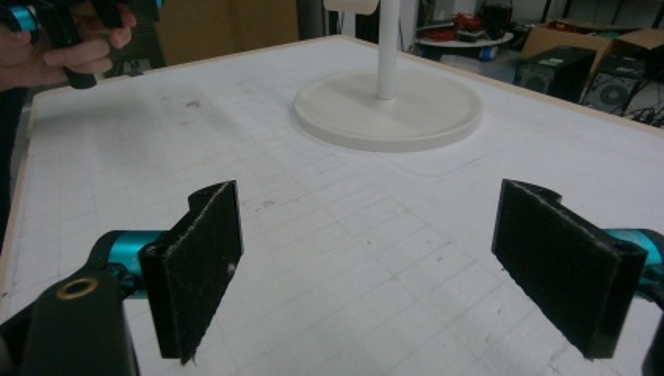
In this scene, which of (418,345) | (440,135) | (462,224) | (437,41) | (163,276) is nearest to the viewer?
(163,276)

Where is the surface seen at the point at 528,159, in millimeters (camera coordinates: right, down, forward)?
(170, -24, 293)

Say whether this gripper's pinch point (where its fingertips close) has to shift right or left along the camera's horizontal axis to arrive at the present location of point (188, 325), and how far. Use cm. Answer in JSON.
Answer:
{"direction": "left", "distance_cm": 3.9}

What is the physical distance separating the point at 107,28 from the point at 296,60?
0.944 feet

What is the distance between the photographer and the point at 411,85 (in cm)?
41.5

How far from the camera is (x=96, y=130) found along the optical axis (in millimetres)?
370

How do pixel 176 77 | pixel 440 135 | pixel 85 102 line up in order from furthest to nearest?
pixel 176 77 > pixel 85 102 > pixel 440 135

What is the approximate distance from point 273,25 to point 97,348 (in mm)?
1960

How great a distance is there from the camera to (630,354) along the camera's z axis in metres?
0.16

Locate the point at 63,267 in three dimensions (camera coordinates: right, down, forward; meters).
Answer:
(-0.169, 0.050, 0.212)

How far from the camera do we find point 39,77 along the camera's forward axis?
338 millimetres

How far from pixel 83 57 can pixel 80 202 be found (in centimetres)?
14.8

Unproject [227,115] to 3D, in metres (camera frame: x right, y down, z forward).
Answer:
(-0.120, -0.083, 0.390)

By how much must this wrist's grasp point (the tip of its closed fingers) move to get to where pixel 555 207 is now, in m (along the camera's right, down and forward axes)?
(0.043, -0.002, -0.034)

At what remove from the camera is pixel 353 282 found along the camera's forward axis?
0.638 ft

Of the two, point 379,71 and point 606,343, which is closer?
point 606,343

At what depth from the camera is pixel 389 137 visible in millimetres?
312

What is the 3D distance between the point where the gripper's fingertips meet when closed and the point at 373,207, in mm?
138

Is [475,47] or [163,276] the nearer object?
[163,276]

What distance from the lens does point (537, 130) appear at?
333mm

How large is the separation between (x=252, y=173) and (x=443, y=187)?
0.514ft

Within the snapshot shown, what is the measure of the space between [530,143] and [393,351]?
0.816 feet

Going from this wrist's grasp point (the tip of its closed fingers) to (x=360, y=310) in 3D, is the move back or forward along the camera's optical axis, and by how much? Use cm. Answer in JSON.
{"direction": "forward", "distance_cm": 6.8}

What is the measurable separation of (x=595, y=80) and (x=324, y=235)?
1667 mm

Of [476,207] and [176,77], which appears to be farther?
[176,77]

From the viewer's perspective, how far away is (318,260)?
0.685ft

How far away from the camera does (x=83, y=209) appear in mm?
259
